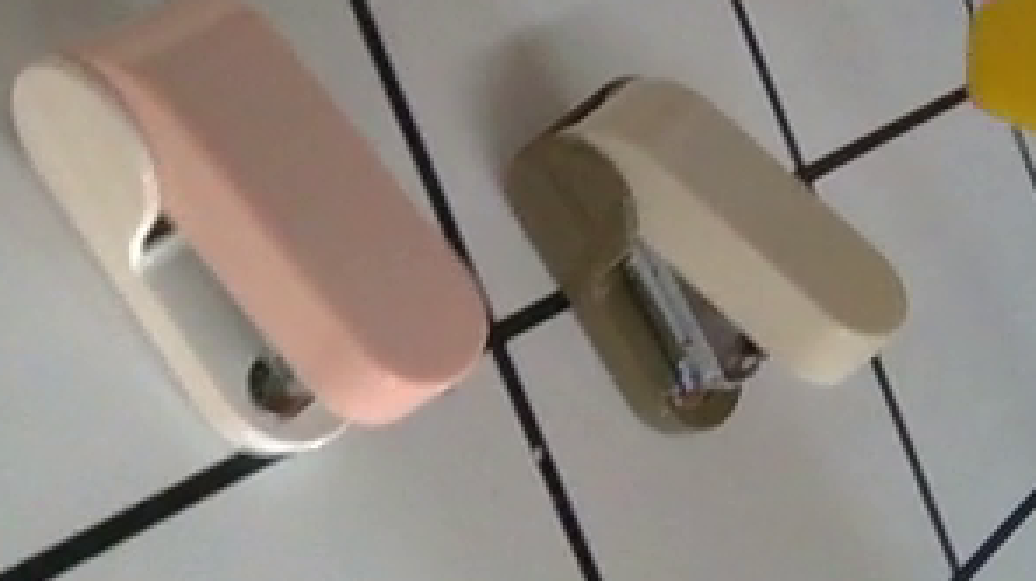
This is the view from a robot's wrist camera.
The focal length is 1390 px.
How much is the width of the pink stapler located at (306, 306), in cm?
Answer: About 4.1 centimetres across.
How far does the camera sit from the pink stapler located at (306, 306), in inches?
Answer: The camera is 6.8 inches from the pink stapler located at (306, 306).
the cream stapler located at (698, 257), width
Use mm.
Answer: 47 millimetres, roughly.
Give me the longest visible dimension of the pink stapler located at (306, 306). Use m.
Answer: It's about 0.061 metres long.
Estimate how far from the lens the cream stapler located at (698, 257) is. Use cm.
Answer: 23.9 centimetres or so.
